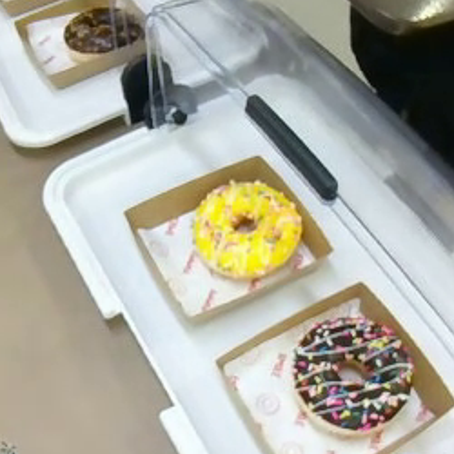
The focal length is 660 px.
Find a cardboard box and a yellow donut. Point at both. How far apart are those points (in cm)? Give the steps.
Cardboard box: at (200, 293), depth ≈ 56.6 cm
Yellow donut: at (249, 227), depth ≈ 56.8 cm
Offset across the image ≈ 7.1 cm
Depth offset = 56.8 - 56.6 = 0.2 cm
Total distance = sqrt(offset across the image^2 + depth offset^2) = sqrt(7.1^2 + 0.2^2) = 7.1 cm
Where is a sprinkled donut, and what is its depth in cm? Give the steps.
Location: (351, 409)
Opposite edges: (321, 322), (382, 426)
Size in the image = sqrt((382 - 321)^2 + (426 - 322)^2) = 121 px
True size ≈ 9.2 cm
Distance from the camera = focal length * true size / size in the image = 660 * 9.2 / 121 = 50.2 cm
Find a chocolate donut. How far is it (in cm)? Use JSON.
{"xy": [100, 29], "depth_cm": 74.3}
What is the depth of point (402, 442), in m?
0.452
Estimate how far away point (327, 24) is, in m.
2.116
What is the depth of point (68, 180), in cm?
62.5
